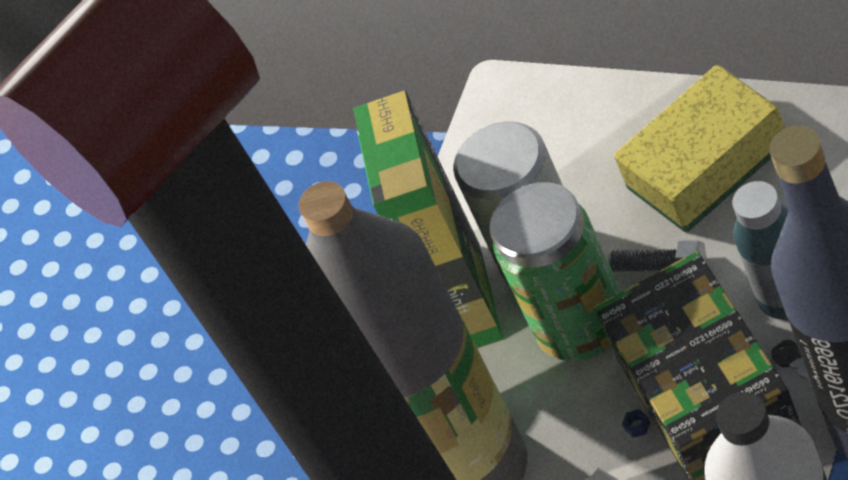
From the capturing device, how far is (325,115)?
276.2 cm

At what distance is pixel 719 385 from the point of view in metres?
1.991

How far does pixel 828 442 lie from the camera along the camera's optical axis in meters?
2.024

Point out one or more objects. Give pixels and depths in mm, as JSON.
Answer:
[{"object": "bottle", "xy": [815, 271], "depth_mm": 1847}]

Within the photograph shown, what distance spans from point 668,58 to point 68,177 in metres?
1.165

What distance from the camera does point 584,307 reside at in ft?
6.802

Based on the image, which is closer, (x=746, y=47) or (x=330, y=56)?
(x=746, y=47)

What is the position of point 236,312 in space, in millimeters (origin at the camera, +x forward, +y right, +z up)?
(1534, -94, -36)

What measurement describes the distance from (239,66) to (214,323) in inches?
6.22

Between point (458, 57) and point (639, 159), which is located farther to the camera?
point (458, 57)

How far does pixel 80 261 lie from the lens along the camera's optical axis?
7.602ft

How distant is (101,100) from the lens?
1416 mm

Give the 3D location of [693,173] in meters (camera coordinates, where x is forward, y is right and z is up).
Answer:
(2.139, 0.188, 0.047)

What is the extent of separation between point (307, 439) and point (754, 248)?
1.692 ft

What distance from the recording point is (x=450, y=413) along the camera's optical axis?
6.499 feet

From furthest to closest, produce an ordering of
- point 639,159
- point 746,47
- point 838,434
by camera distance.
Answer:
point 746,47, point 639,159, point 838,434

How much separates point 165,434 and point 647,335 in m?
0.379

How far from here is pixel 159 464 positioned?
2180 mm
